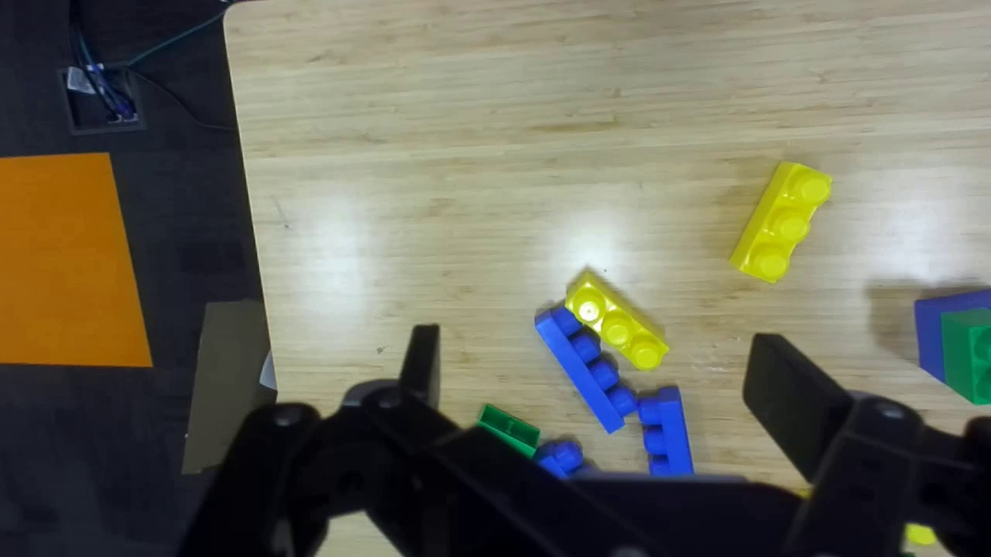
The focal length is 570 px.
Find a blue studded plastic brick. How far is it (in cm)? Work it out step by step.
Position in the image: (662, 412)
Endpoints: (644, 436), (686, 428)
Size in the image = √((686 − 644)² + (436 − 428)²) = 43 px
Actual size ≈ 3.7 cm
Distance from the camera = focal length × actual size / size in the image = 570 × 3.7 / 43 = 49.0 cm
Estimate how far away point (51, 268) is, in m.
1.854
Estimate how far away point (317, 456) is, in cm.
10.6
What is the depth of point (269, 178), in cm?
57.4
